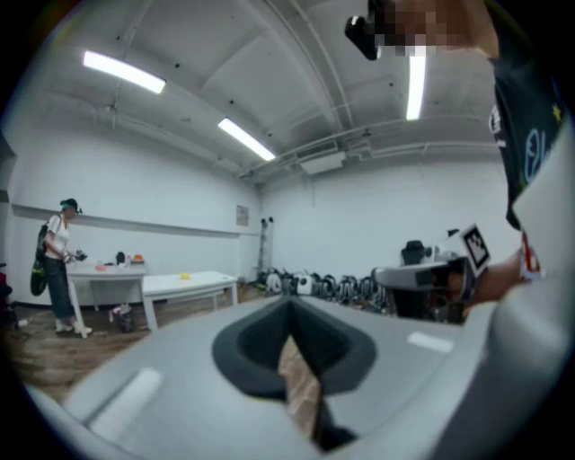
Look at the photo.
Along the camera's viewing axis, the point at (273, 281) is 292 cm out.
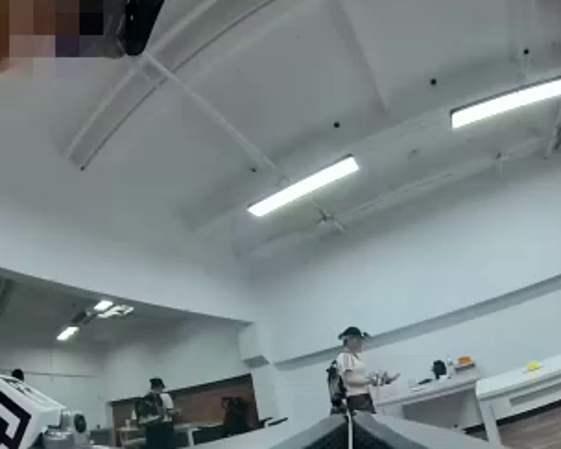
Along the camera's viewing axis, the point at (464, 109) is 199 cm out.
